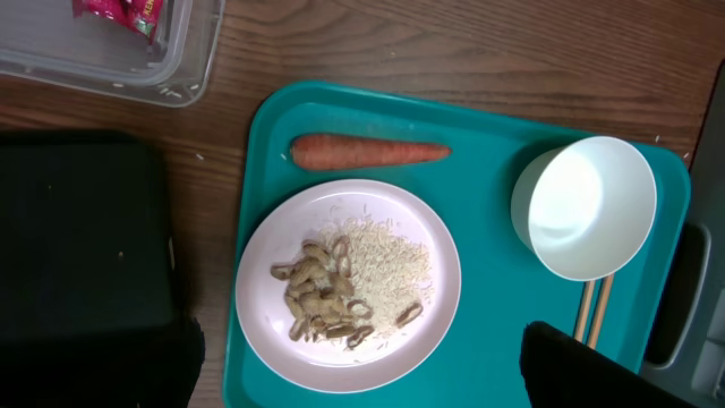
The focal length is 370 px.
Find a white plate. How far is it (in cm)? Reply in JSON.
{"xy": [325, 368], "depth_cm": 32.4}
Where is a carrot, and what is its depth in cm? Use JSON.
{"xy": [323, 152], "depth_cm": 27.1}
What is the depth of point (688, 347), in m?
0.349
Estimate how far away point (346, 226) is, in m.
0.302
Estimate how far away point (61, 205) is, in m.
0.270
